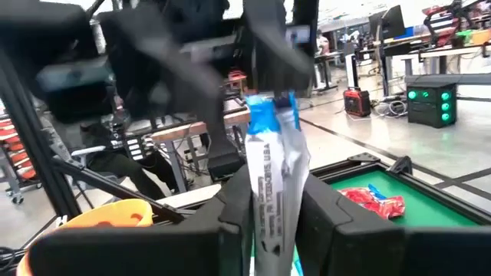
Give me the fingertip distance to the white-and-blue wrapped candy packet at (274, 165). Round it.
4 centimeters
